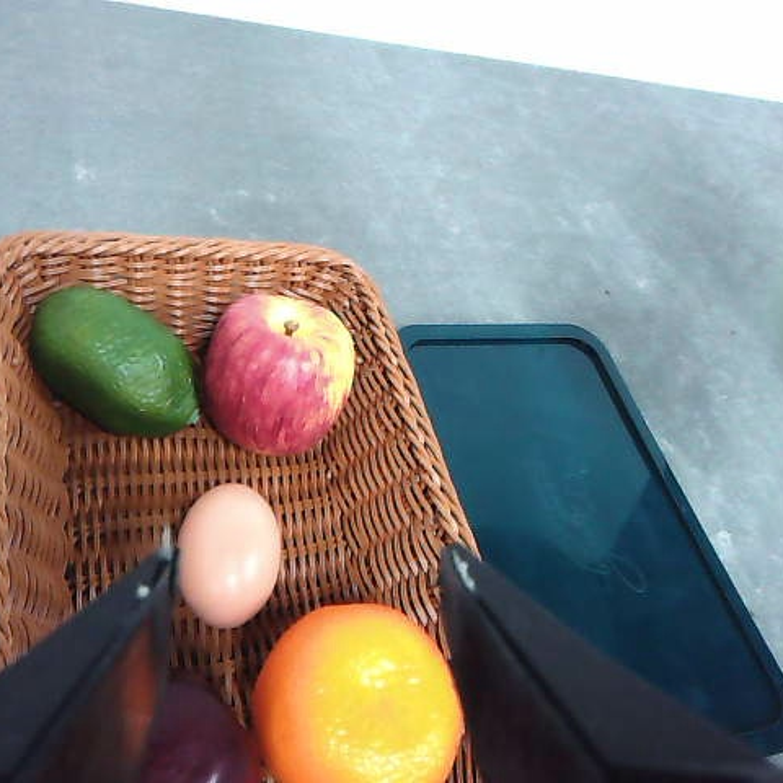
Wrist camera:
Should the green avocado be slid right or left to be centred horizontally, assuming the camera doesn't move?
a. left
b. right
b.
Down or up: in the picture, where is the green avocado compared with the orange at (x=356, y=702)?
a. up
b. down
a.
Which 3D move takes the egg at (x=229, y=539) to the red apple at (x=281, y=359), stated as camera left/right, up/down and forward/back distances?
a. 0.8 inches right, 2.9 inches up and 0.9 inches forward
b. 0.8 inches right, 2.9 inches down and 0.9 inches forward
c. 0.8 inches left, 2.9 inches down and 0.9 inches forward
d. 0.8 inches left, 2.9 inches up and 0.9 inches forward
a.
